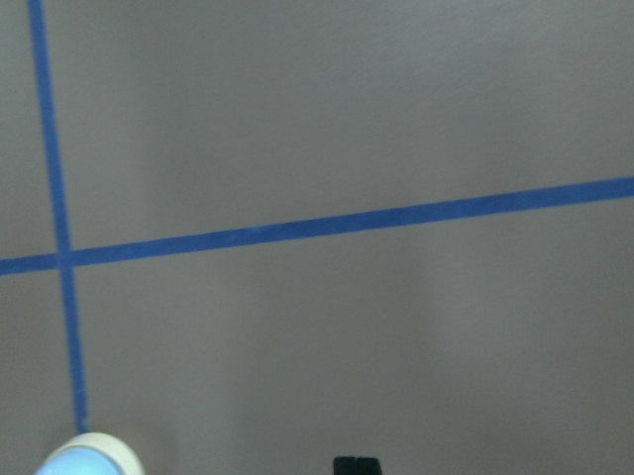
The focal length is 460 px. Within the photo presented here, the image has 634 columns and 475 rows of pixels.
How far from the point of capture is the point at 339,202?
273 millimetres

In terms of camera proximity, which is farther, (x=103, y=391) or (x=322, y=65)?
(x=103, y=391)

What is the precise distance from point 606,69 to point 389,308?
17.7 cm

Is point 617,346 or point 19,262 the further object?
point 19,262

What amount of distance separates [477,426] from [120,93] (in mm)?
299

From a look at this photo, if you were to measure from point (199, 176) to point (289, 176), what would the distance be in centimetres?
5.8

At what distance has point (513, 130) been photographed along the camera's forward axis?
0.837ft

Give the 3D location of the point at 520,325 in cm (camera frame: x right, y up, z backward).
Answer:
(11.5, -5.1, -25.9)

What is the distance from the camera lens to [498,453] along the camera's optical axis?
0.865ft

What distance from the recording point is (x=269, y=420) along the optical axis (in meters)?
0.287

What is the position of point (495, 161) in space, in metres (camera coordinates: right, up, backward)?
(0.101, 0.042, -0.257)

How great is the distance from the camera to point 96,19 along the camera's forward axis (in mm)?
293

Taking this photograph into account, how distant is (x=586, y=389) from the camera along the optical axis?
0.835 feet

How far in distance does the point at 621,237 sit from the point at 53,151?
349 millimetres

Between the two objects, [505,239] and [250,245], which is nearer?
[505,239]

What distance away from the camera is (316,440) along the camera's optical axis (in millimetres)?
282

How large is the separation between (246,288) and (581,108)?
218 mm

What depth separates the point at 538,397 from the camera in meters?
0.259

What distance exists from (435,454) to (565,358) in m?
0.093

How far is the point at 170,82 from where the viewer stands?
0.286 m

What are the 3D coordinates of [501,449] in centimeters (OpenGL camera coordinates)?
(10.7, -12.4, -26.3)
